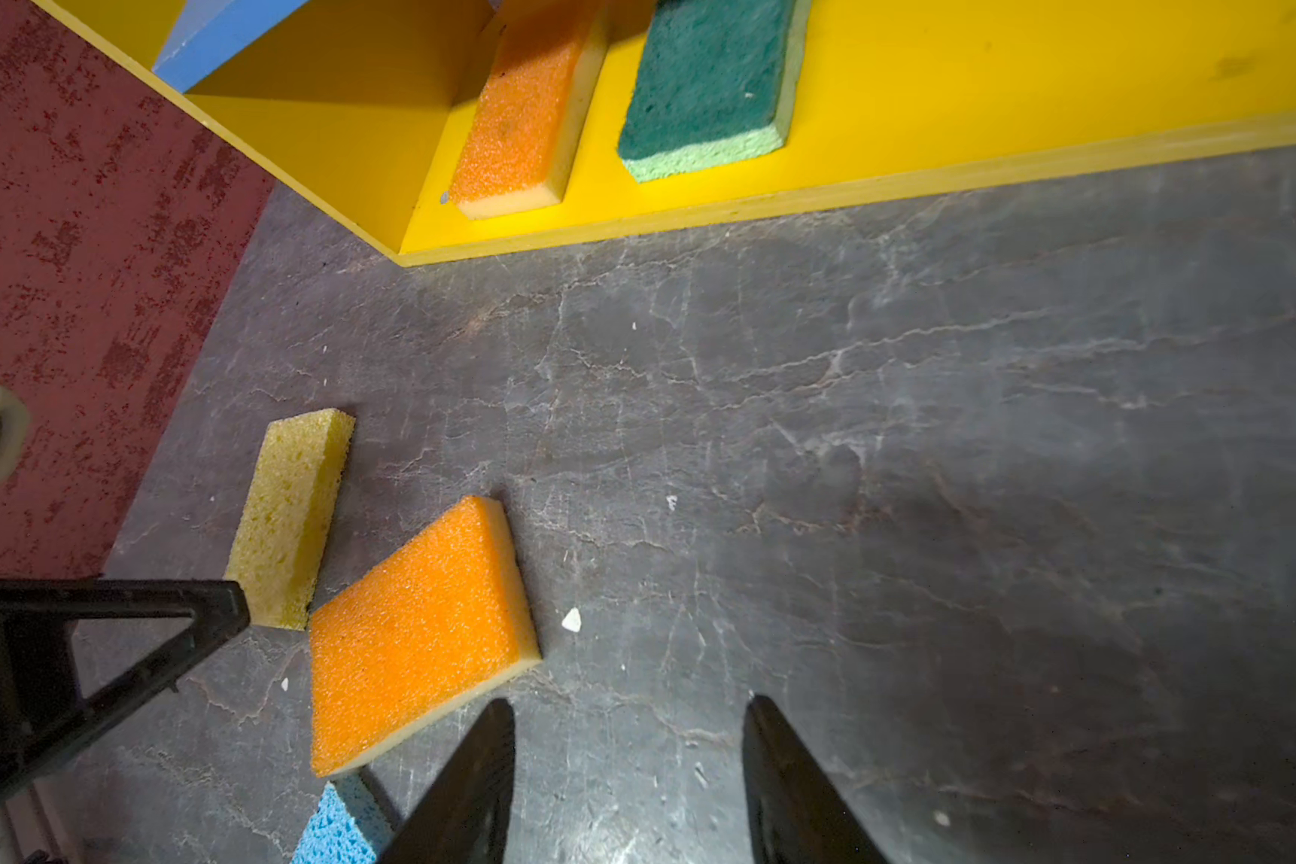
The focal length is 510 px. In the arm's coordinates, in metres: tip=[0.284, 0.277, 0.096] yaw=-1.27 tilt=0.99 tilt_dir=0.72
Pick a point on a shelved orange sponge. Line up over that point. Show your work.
Shelved orange sponge: pixel (524, 117)
Spot straight below the gripper: (753, 704)
Error right in the picture: about -0.080 m
Error up in the picture: about 0.259 m
Picture right, in the arm's axes = (cos(yaw), sin(yaw)) = (cos(-1.27), sin(-1.27)) = (0.296, -0.955)
Picture up, in the arm's axes = (-sin(yaw), cos(yaw)) = (0.955, 0.296)
Move = error right * picture right + error up * picture up = -0.080 * (0.296, -0.955) + 0.259 * (0.955, 0.296) = (0.224, 0.153) m
Target = tip + move = (0.284, 0.277) + (0.224, 0.153) = (0.508, 0.430) m
Length of the move = sqrt(0.224^2 + 0.153^2) = 0.271 m
Lined up before moving (within 0.02 m)? 0.271 >= 0.02, so no
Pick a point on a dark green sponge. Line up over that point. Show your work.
Dark green sponge: pixel (713, 77)
Spot straight below the gripper: (753, 704)
Error right in the picture: about 0.019 m (measured in the arm's xy plane; from this camera angle, the point appears left of the landing spot)
Error up in the picture: about 0.217 m
Picture right, in the arm's axes = (cos(yaw), sin(yaw)) = (cos(-1.27), sin(-1.27)) = (0.296, -0.955)
Picture up, in the arm's axes = (-sin(yaw), cos(yaw)) = (0.955, 0.296)
Move = error right * picture right + error up * picture up = 0.019 * (0.296, -0.955) + 0.217 * (0.955, 0.296) = (0.213, 0.046) m
Target = tip + move = (0.284, 0.277) + (0.213, 0.046) = (0.497, 0.323) m
Length of the move = sqrt(0.213^2 + 0.046^2) = 0.218 m
Lined up before moving (within 0.02 m)? 0.218 >= 0.02, so no
